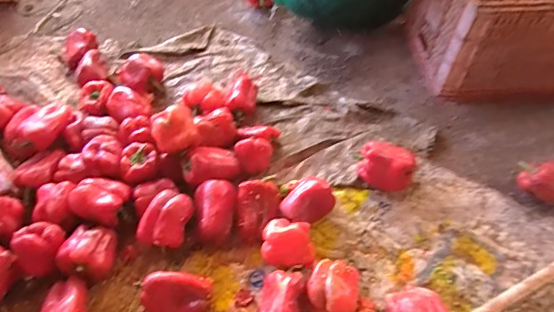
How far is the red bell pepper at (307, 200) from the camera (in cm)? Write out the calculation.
Opposite edges: (327, 182), (290, 220)
Physical span ~ 11.3 cm
Span in pixels = sqrt((327 - 290)**2 + (220 - 182)**2) = 53 px
Focal length ~ 420 px
Depth = focal length * physical span / span in pixels = 420 * 11.3 / 53 = 89.5 cm
